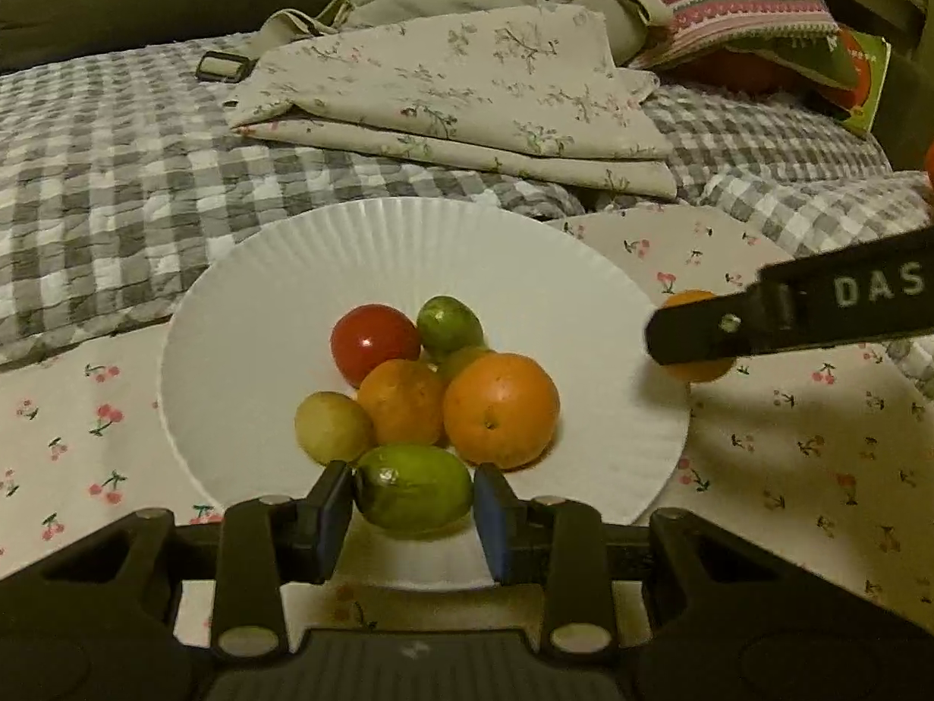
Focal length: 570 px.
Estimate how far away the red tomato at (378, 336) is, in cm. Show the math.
Actual size ~ 3.5 cm
Edges: (333, 357), (411, 322)
Size in the image = sqrt((411 - 333)**2 + (357 - 322)**2) = 85 px
Depth = focal length * actual size / size in the image = 570 * 3.5 / 85 = 23.5 cm
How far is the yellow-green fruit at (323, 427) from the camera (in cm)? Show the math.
Actual size ~ 2.7 cm
Edges: (295, 429), (372, 425)
Size in the image = sqrt((372 - 295)**2 + (429 - 425)**2) = 77 px
Depth = focal length * actual size / size in the image = 570 * 2.7 / 77 = 20.0 cm
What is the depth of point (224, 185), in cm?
28.8
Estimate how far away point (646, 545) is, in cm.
8.8
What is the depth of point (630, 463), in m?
0.186
